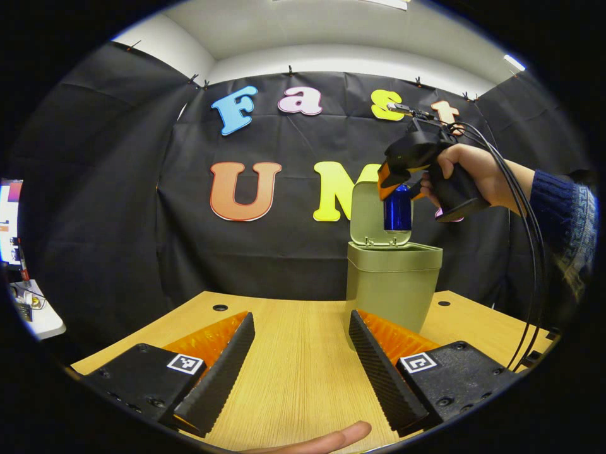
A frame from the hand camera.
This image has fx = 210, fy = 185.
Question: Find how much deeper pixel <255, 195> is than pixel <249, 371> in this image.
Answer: 19.8 in

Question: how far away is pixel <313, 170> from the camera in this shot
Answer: 31.9 in

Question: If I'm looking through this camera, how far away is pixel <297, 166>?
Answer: 31.8 in

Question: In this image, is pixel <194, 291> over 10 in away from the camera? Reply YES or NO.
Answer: YES

